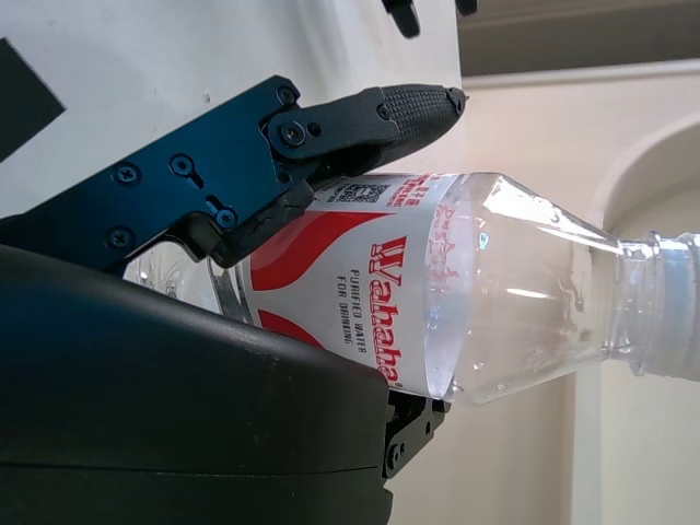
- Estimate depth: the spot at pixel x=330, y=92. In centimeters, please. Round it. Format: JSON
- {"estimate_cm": 41}
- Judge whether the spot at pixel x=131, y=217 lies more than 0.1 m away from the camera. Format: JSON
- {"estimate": false}
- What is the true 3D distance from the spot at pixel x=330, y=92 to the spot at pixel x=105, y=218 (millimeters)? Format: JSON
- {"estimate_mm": 375}
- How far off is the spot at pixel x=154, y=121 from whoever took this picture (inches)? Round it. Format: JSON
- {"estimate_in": 9}
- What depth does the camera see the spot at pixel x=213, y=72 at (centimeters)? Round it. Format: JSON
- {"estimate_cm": 27}
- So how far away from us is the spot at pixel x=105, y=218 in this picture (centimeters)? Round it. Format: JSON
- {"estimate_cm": 7}
